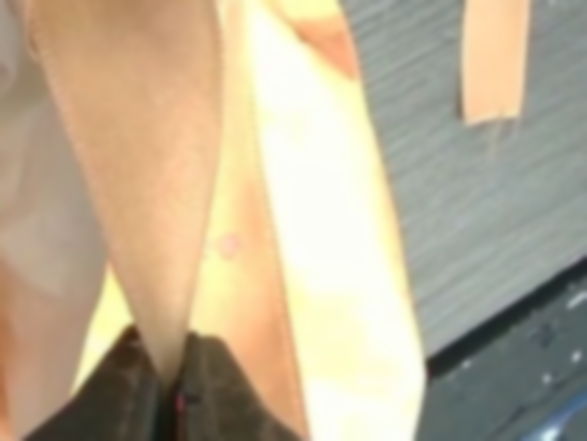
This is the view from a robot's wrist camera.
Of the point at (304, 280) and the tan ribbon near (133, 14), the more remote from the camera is the point at (304, 280).
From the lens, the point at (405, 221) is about 301 mm away.
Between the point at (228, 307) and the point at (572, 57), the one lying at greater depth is the point at (572, 57).
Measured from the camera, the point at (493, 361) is 361 mm away.
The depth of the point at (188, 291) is 126 mm.
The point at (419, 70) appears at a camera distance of 280 mm.
